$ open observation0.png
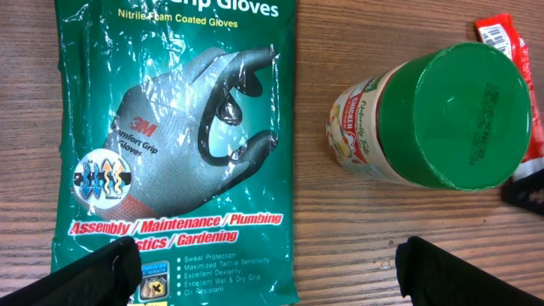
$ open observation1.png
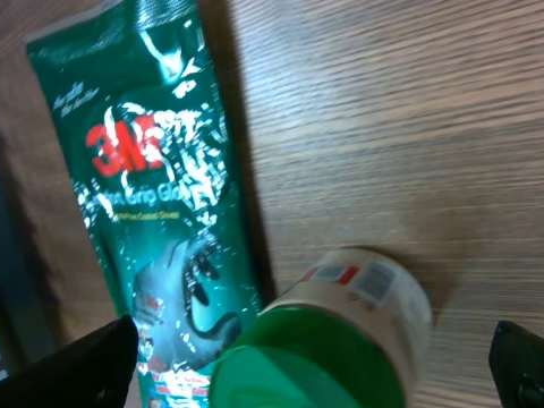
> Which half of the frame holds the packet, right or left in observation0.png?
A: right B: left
A
